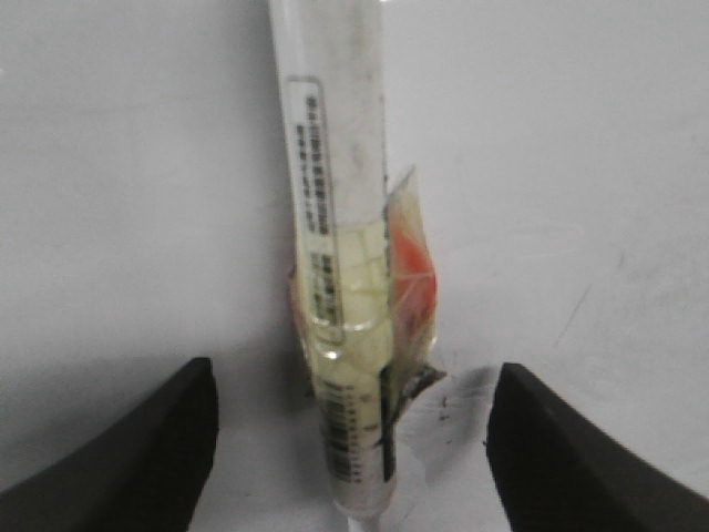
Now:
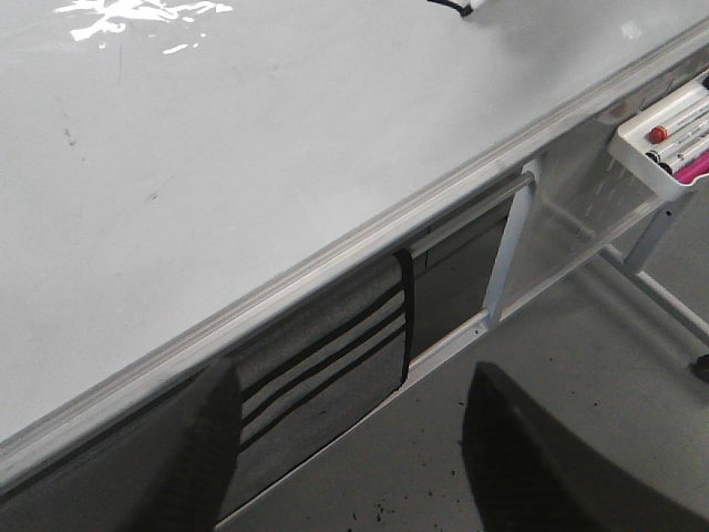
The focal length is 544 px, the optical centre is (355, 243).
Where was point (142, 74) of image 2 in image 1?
[596, 337]
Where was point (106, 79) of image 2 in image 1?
[539, 337]
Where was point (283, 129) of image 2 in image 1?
out of view
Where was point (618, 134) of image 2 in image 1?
out of view
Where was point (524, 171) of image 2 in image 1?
out of view
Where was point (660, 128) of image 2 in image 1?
out of view
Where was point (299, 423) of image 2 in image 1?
out of view
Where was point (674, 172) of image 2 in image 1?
out of view
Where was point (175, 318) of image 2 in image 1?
out of view
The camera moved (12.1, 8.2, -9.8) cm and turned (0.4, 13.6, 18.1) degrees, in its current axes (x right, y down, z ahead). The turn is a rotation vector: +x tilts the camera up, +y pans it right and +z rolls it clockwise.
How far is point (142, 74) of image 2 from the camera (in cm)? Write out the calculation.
Same point in image 1: (596, 337)
Lens distortion: small
With the camera's turn undone = (596, 337) rotated by (-0.4, -13.6, -18.1) degrees = (472, 279)
Disparity in x = 472 − 142 = 330 px
Pixels from centre = 472 − 355 = 117 px
Depth = (focal length × move right − pixels from centre × move ahead) ÷ disparity = (544 × 12.1 − 117 × (-9.8)) ÷ 330 = (6582.4 − (-1146.6)) ÷ 330 = 7729 ÷ 330 = 23.4 cm
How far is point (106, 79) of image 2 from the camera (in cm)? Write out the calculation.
Same point in image 1: (539, 337)
Lens distortion: small
With the camera's turn undone = (539, 337) rotated by (-0.4, -13.6, -18.1) degrees = (425, 297)
Disparity in x = 425 − 106 = 319 px
Pixels from centre = 425 − 355 = 70 px
Depth = (focal length × move right − pixels from centre × move ahead) ÷ disparity = (544 × 12.1 − 70 × (-9.8)) ÷ 319 = (6582.4 − (-686)) ÷ 319 = 7268.4 ÷ 319 = 22.8 cm
